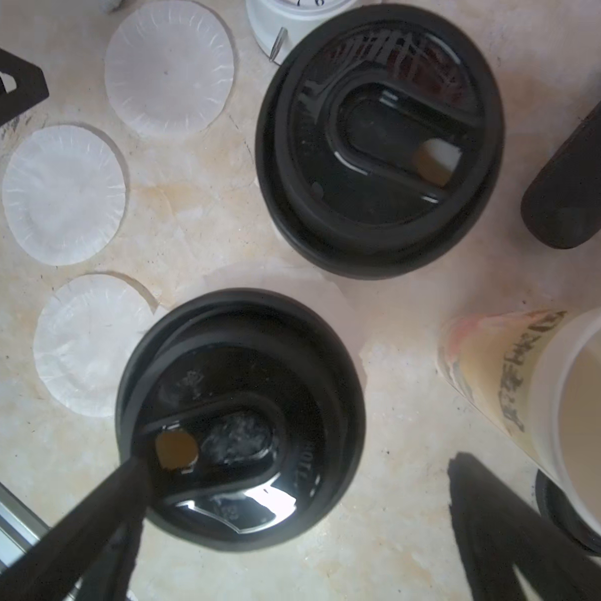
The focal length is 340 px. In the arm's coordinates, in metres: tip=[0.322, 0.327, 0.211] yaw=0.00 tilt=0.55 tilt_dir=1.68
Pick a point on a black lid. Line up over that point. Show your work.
Black lid: pixel (242, 416)
Going straight down, the gripper lands at: (299, 466)
Error right in the image ≈ -0.018 m
Error up in the image ≈ 0.015 m
Image right, in the arm's axes = (cos(yaw), sin(yaw)) = (cos(0.00), sin(0.00)) = (1.000, 0.000)
Image up, in the arm's axes = (-sin(yaw), cos(yaw)) = (0.000, 1.000)
Move = error right · image right + error up · image up = -0.018 · (1.000, 0.000) + 0.015 · (0.000, 1.000) = (-0.018, 0.015) m
Target = tip + move = (0.322, 0.327) + (-0.018, 0.015) = (0.304, 0.342) m
Length of the move = √((-0.018)² + 0.015²) = 0.023 m
Lined up before moving (within 0.02 m)? 0.023 ≥ 0.02, so no
